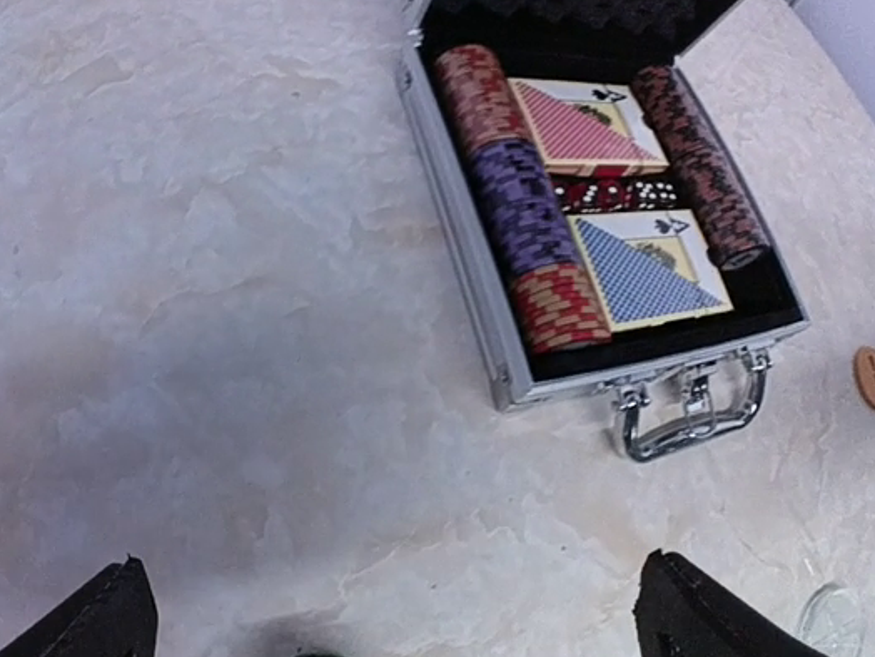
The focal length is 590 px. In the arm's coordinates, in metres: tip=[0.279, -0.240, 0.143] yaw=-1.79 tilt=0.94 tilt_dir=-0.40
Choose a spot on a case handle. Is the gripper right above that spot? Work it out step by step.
Case handle: at (702, 423)
Spot straight below the gripper: (313, 589)
Gap right in the image ≈ 0.193 m
Gap up in the image ≈ 0.067 m
Image right, in the arm's axes = (cos(yaw), sin(yaw)) = (cos(-1.79), sin(-1.79)) = (-0.217, -0.976)
Image up, in the arm's axes = (-sin(yaw), cos(yaw)) = (0.976, -0.217)
Move = gap right × image right + gap up × image up = 0.193 × (-0.217, -0.976) + 0.067 × (0.976, -0.217) = (0.024, -0.203) m
New position = tip + move = (0.279, -0.240) + (0.024, -0.203) = (0.303, -0.443) m
Length of the move = √(0.024² + (-0.203)²) = 0.204 m
Lined up (within 0.02 m)? 0.204 ≥ 0.02, so no
